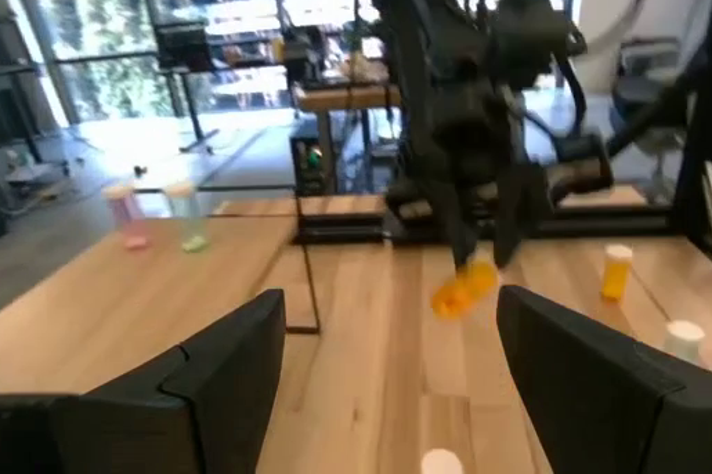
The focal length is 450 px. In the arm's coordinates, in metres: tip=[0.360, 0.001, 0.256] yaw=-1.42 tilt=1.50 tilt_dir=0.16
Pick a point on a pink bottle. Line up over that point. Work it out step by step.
Pink bottle: pixel (118, 195)
Spot straight below the gripper: below the picture
Gap right in the picture ≈ -0.245 m
Gap up in the picture ≈ 0.320 m
Picture right, in the arm's axes = (cos(yaw), sin(yaw)) = (cos(-1.42), sin(-1.42)) = (0.150, -0.989)
Picture up, in the arm's axes = (-sin(yaw), cos(yaw)) = (0.989, 0.150)
Move = gap right · picture right + gap up · picture up = -0.245 · (0.150, -0.989) + 0.320 · (0.989, 0.150) = (0.280, 0.290) m
New position = tip + move = (0.360, 0.001) + (0.280, 0.290) = (0.640, 0.291) m
Length of the move = √(0.280² + 0.290²) = 0.403 m
Lined up before the move (within 0.02 m)? 0.403 ≥ 0.02, so no
